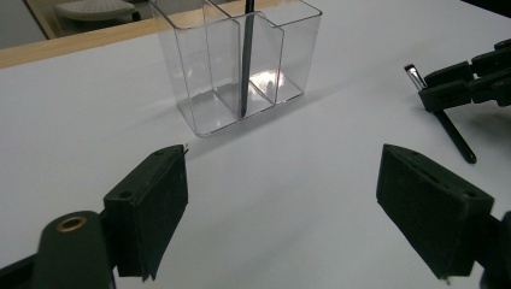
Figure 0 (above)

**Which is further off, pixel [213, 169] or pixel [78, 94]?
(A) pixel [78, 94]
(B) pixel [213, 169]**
(A) pixel [78, 94]

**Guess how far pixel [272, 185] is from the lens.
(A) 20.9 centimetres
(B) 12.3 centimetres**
(A) 20.9 centimetres

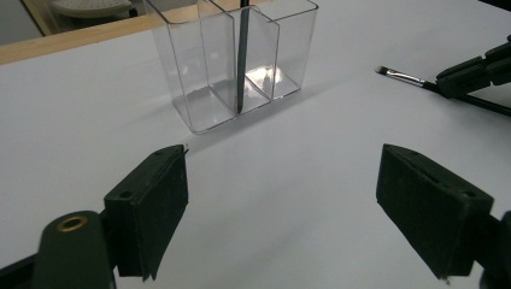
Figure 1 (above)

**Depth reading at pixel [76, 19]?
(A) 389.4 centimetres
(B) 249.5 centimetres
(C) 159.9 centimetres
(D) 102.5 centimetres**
(C) 159.9 centimetres

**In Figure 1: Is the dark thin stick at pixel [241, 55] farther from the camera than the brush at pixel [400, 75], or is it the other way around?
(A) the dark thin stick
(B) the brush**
(B) the brush

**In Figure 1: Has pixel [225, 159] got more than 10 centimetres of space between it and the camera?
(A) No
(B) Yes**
(B) Yes

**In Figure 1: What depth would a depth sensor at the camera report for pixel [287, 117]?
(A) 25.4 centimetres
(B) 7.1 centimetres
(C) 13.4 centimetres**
(A) 25.4 centimetres

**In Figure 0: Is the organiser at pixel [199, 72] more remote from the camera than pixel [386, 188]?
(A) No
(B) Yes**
(B) Yes

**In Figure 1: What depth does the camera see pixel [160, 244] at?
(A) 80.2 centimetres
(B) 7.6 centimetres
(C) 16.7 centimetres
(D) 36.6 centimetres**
(B) 7.6 centimetres

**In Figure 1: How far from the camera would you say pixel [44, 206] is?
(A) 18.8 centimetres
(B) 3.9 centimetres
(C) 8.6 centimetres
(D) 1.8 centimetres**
(A) 18.8 centimetres

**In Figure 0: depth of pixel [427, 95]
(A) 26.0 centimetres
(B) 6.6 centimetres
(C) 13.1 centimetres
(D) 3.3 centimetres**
(A) 26.0 centimetres

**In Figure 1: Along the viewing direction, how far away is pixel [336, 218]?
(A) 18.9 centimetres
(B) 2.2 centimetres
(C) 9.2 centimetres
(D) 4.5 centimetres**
(A) 18.9 centimetres

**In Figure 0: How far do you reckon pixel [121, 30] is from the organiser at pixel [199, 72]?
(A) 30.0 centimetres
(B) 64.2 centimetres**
(A) 30.0 centimetres

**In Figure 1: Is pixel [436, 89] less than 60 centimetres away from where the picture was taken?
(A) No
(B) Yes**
(B) Yes

